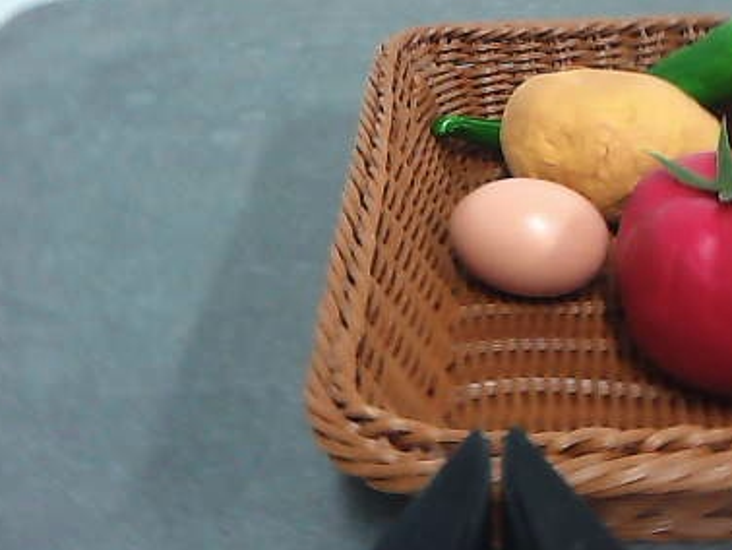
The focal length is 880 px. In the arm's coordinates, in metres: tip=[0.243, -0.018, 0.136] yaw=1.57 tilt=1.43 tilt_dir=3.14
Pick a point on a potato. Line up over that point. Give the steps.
Potato: at (603, 136)
Going straight down, the gripper lands: below the picture
Gap right in the picture ≈ 0.040 m
Gap up in the picture ≈ 0.224 m
Picture right, in the arm's axes = (cos(yaw), sin(yaw)) = (cos(1.57), sin(1.57)) = (0.001, 1.000)
Picture up, in the arm's axes = (-sin(yaw), cos(yaw)) = (-1.000, 0.001)
Move = gap right × picture right + gap up × picture up = 0.040 × (0.001, 1.000) + 0.224 × (-1.000, 0.001) = (-0.224, 0.040) m
Goal = tip + move = (0.243, -0.018) + (-0.224, 0.040) = (0.019, 0.022) m
Distance to move = √((-0.224)² + 0.040²) = 0.228 m
Lined up before moving (within 0.02 m)? 0.228 ≥ 0.02, so no
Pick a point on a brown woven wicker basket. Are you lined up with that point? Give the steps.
Brown woven wicker basket: at (388, 363)
Going straight down, the gripper lands: below the picture
Gap right in the picture ≈ -0.032 m
Gap up in the picture ≈ 0.111 m
Picture right, in the arm's axes = (cos(yaw), sin(yaw)) = (cos(1.57), sin(1.57)) = (0.001, 1.000)
Picture up, in the arm's axes = (-sin(yaw), cos(yaw)) = (-1.000, 0.001)
Move = gap right × picture right + gap up × picture up = -0.032 × (0.001, 1.000) + 0.111 × (-1.000, 0.001) = (-0.111, -0.032) m
Goal = tip + move = (0.243, -0.018) + (-0.111, -0.032) = (0.132, -0.050) m
Distance to move = √((-0.111)² + (-0.032)²) = 0.116 m
Lined up (within 0.02 m)? 0.116 ≥ 0.02, so no
